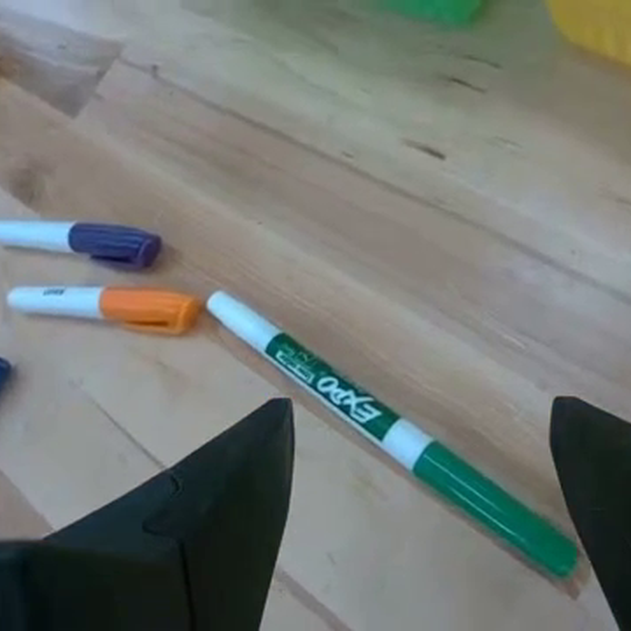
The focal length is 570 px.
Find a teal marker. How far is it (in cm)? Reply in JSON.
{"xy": [433, 463], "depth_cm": 15.6}
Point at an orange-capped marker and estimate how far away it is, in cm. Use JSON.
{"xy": [149, 309], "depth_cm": 19.9}
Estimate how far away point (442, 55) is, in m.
0.199
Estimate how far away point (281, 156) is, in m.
0.210
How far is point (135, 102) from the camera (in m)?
0.240
